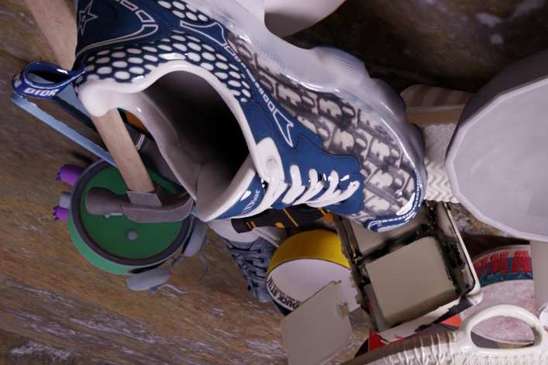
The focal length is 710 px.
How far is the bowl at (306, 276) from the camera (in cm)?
81.8
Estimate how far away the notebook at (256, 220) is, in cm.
67.9
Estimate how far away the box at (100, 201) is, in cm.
68.2
